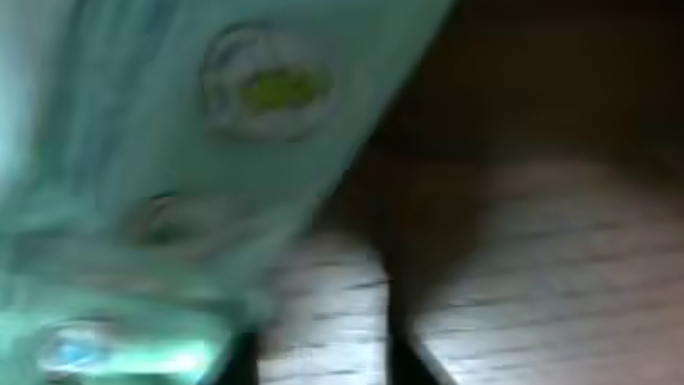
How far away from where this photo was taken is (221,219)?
0.076m

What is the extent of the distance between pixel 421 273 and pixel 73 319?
0.055m

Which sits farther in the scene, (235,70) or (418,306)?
(418,306)

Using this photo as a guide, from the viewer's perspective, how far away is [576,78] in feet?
0.264

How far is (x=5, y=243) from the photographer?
0.070 meters

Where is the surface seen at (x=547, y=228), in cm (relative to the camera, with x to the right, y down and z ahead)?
(3.3, 0.6, 9.0)

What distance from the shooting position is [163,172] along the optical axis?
2.81 inches

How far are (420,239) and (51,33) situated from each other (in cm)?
6.2

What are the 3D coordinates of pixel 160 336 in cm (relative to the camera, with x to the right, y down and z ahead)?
(-2.7, 2.2, 8.2)

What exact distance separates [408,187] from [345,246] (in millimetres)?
15

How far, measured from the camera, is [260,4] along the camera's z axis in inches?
2.54

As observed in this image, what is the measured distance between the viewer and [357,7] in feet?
0.218

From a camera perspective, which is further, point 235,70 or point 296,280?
point 296,280

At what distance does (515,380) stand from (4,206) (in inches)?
3.45

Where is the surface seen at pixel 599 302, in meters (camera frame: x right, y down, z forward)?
(0.043, 0.018, 0.095)

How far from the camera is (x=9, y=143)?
66 millimetres

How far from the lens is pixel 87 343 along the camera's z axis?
0.080m

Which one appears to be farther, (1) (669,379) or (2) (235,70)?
(1) (669,379)

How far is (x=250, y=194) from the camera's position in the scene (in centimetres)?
7.6

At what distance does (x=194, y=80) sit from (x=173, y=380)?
0.158 feet
